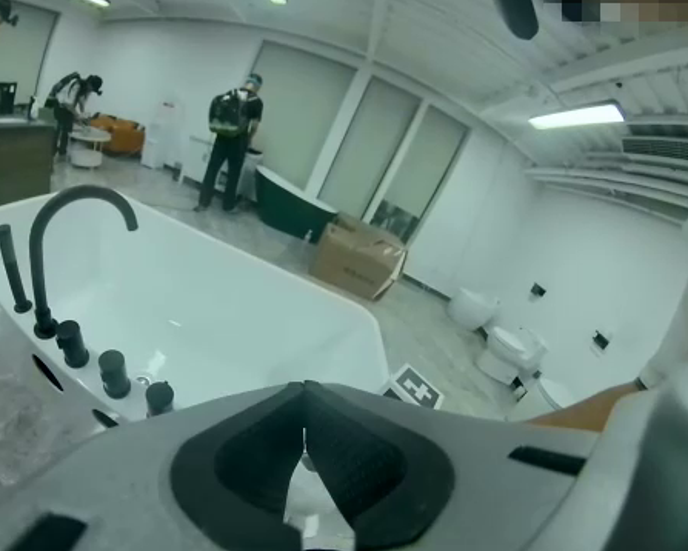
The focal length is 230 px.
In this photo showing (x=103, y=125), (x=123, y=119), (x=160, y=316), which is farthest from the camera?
(x=123, y=119)

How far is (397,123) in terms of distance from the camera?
3108mm

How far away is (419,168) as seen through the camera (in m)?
3.336

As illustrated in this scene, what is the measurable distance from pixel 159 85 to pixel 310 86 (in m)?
2.614

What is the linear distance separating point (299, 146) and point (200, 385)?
3419mm

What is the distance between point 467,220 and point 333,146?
2341 millimetres

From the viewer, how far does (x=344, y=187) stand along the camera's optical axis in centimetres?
346.8

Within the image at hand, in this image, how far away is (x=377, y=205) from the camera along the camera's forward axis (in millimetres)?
3510

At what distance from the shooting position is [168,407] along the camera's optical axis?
24.4 cm

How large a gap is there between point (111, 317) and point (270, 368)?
2.530 feet

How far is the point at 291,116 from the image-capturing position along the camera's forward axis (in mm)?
3004

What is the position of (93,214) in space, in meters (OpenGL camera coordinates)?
(-1.131, 0.282, -0.666)

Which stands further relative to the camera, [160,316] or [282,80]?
[282,80]

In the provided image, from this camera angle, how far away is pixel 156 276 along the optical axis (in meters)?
0.820

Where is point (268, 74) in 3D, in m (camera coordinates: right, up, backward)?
(-1.005, 3.078, -2.721)

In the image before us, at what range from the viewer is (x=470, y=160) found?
322.2 cm

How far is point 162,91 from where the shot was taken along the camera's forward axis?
2.474 meters

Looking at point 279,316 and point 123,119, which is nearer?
point 279,316

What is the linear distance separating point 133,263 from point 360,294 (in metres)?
2.001

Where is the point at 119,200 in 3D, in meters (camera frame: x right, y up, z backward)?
(-0.382, 0.132, -0.275)

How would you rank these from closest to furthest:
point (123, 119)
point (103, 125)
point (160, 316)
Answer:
point (160, 316)
point (103, 125)
point (123, 119)

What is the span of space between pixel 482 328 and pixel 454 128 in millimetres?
3005

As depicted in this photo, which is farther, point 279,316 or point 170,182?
point 170,182
